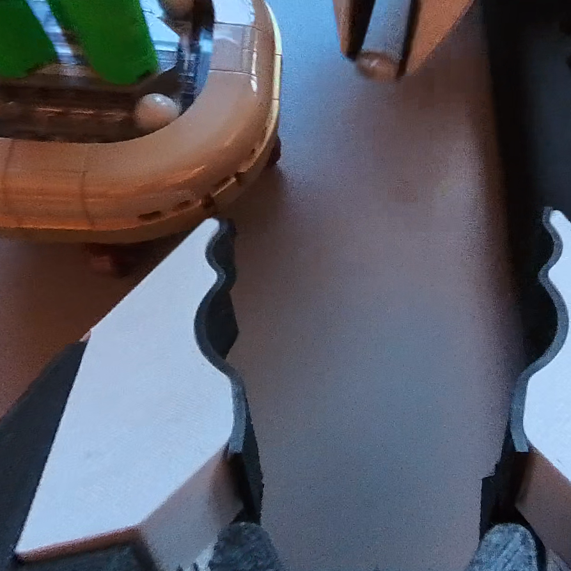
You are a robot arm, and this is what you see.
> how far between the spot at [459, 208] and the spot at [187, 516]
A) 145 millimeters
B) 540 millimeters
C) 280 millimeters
A)
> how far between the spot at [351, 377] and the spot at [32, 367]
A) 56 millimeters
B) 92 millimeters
B)
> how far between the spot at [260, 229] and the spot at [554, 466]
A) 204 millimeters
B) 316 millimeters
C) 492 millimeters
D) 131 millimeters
D)
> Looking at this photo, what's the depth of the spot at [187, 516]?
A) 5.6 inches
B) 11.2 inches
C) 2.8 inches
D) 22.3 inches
C)
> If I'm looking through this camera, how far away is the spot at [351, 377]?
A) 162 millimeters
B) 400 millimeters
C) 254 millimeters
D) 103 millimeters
A)
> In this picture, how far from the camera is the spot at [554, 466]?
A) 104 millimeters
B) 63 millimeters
B)
